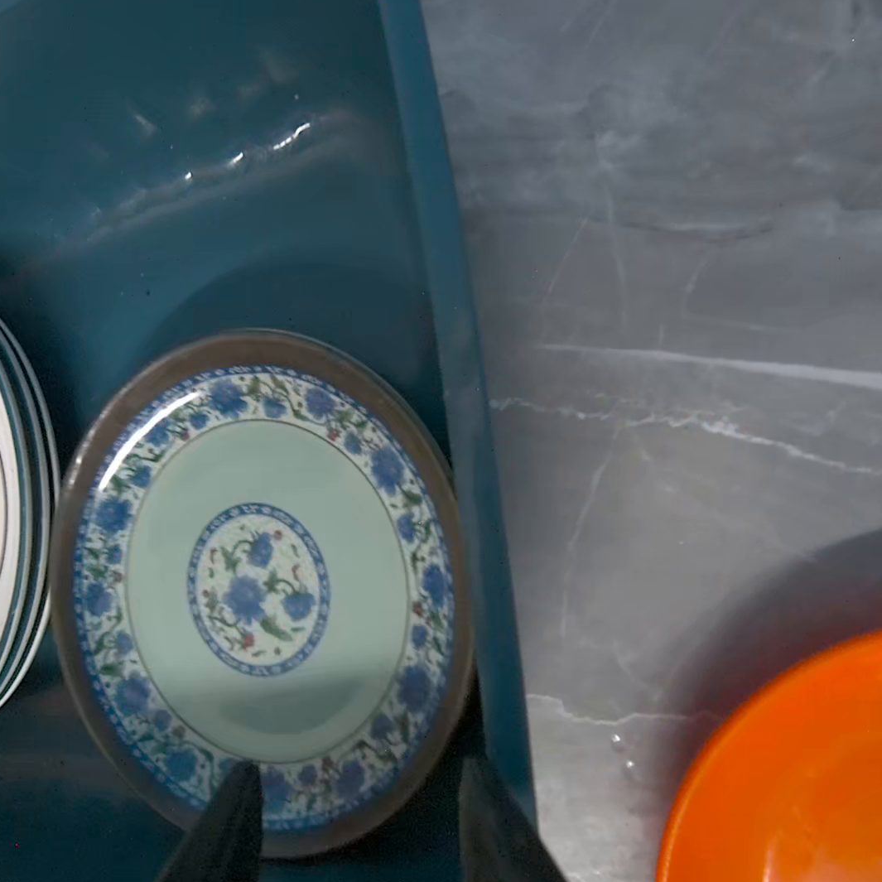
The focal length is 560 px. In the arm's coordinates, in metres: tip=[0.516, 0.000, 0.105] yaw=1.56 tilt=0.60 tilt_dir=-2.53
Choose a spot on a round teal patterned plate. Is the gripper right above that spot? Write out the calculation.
Round teal patterned plate: at (263, 583)
Spot straight below the gripper: (444, 664)
Offset right in the image: about -0.063 m
Offset up in the image: about 0.017 m
Image right, in the arm's axes = (cos(yaw), sin(yaw)) = (cos(1.56), sin(1.56)) = (0.011, 1.000)
Image up, in the arm's axes = (-sin(yaw), cos(yaw)) = (-1.000, 0.011)
Move = offset right * image right + offset up * image up = -0.063 * (0.011, 1.000) + 0.017 * (-1.000, 0.011) = (-0.018, -0.063) m
Target = tip + move = (0.516, 0.000) + (-0.018, -0.063) = (0.498, -0.063) m
Distance to move = sqrt((-0.018)^2 + (-0.063)^2) = 0.066 m
Lined up (within 0.02 m)? 0.066 >= 0.02, so no
